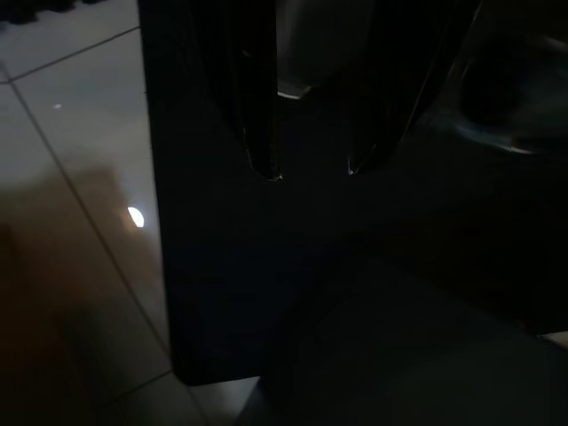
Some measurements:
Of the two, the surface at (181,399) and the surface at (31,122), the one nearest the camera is the surface at (31,122).
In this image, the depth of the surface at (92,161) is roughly 61.2 centimetres.
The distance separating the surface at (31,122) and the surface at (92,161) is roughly 11.5 centimetres.
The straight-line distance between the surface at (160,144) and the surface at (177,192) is 8.9 centimetres.
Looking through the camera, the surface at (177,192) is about 63.9 centimetres away.
